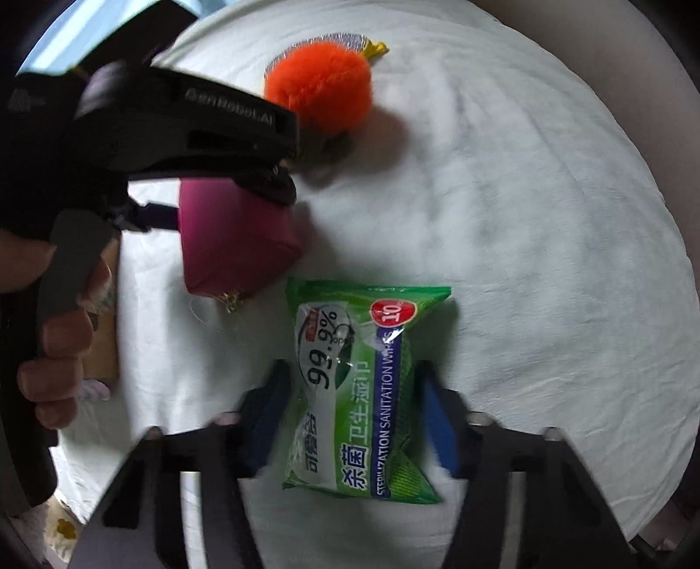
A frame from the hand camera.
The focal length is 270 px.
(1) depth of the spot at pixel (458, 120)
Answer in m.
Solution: It's roughly 0.143m from the lens.
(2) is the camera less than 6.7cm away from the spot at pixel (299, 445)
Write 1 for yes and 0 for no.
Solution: 0
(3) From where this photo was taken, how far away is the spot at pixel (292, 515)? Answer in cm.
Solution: 11.8cm, roughly.
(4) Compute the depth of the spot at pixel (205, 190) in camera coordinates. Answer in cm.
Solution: Maybe 12.1cm.
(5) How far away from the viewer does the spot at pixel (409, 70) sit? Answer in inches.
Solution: About 6.4in from the camera.
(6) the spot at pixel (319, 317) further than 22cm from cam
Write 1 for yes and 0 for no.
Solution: 0
